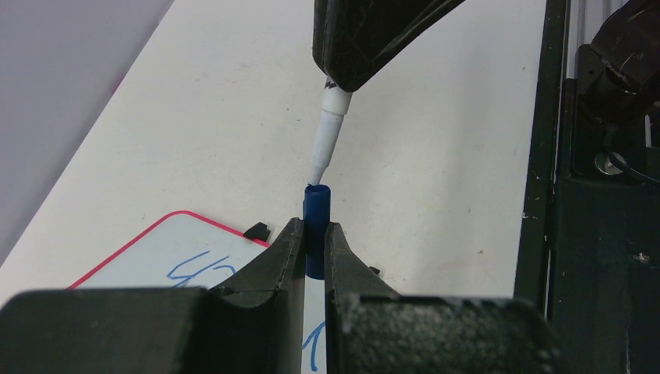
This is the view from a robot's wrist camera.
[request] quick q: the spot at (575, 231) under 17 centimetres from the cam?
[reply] No.
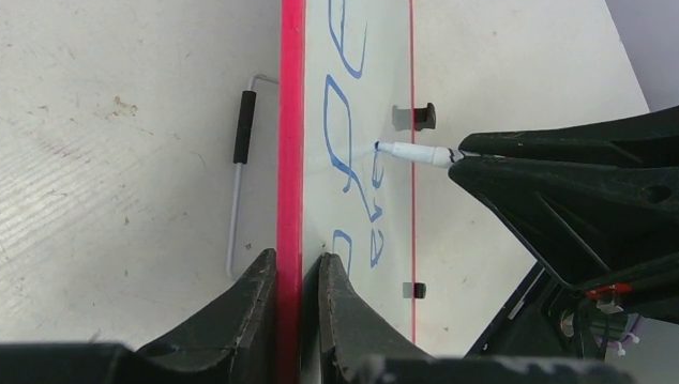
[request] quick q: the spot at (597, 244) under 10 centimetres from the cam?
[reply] No.
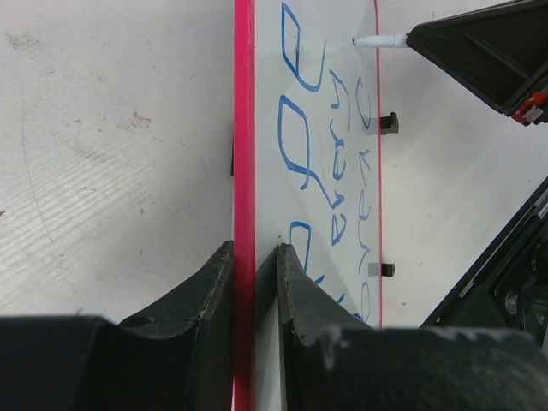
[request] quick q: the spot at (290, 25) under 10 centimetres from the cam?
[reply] No.
